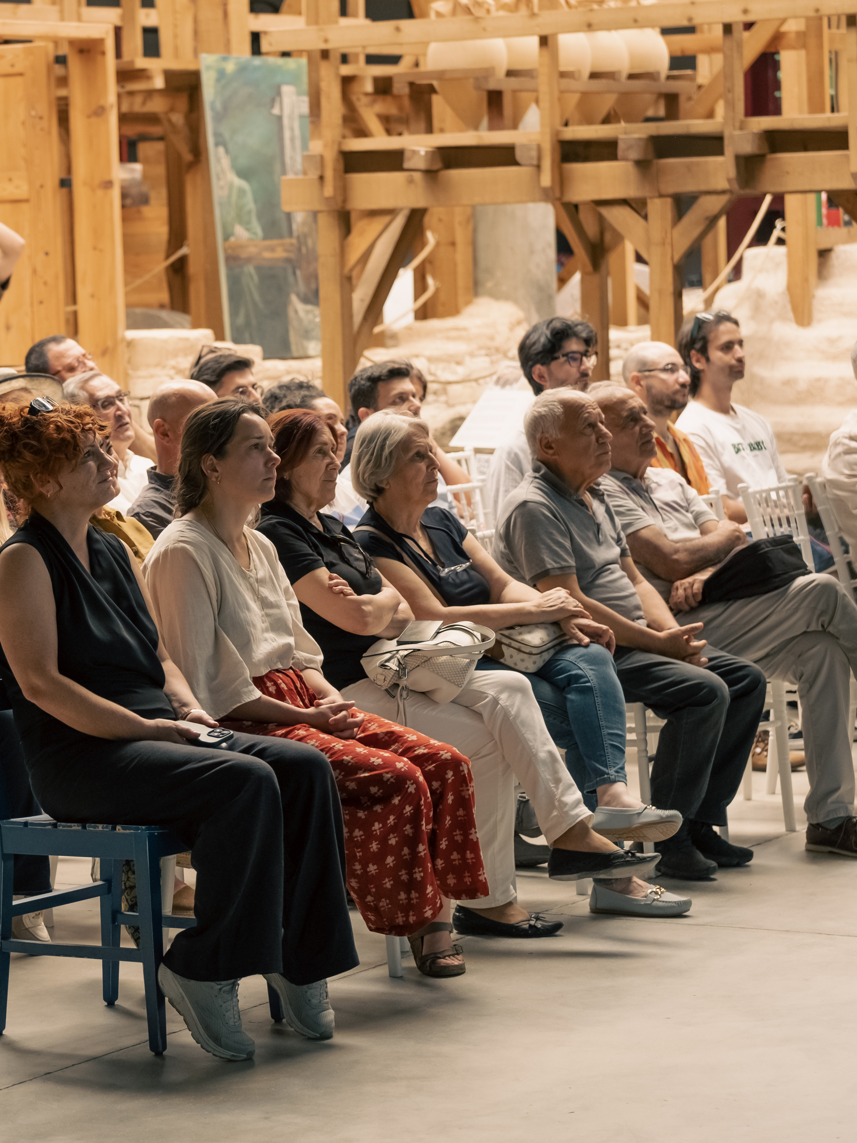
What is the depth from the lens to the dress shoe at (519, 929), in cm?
942.4
